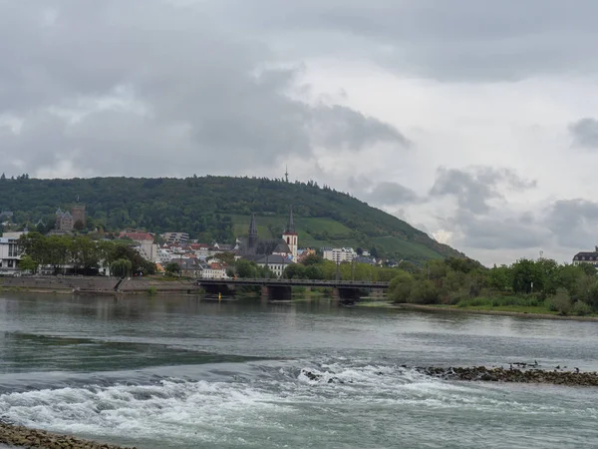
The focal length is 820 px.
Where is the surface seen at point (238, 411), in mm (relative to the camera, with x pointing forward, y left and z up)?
(37031, 2709, -8397)

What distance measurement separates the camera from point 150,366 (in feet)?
159

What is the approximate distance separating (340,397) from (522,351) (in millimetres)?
31205

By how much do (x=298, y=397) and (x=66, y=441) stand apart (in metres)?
15.5

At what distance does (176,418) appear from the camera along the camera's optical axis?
3500 cm

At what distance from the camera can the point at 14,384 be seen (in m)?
38.6

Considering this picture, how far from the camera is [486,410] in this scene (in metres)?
39.1

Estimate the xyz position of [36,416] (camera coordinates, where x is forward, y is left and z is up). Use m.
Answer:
(33.47, 10.67, -7.79)

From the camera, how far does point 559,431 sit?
114ft

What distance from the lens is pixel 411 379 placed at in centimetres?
4869

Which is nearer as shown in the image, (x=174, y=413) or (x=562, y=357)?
(x=174, y=413)

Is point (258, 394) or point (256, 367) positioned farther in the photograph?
point (256, 367)

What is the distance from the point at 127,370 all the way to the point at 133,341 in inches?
771

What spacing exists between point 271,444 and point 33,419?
988 centimetres

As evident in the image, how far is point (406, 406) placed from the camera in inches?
1570

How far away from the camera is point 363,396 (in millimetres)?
42625

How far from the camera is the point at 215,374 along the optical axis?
4616 centimetres

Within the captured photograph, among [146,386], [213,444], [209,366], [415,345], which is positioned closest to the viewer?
[213,444]

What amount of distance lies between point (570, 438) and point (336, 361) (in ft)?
80.6

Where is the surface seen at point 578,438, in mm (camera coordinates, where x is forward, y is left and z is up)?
(33531, -11374, -8698)

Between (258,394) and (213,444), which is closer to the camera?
(213,444)

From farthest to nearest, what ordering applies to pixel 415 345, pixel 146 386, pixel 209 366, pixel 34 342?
1. pixel 415 345
2. pixel 34 342
3. pixel 209 366
4. pixel 146 386

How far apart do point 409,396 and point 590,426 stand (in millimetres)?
9768
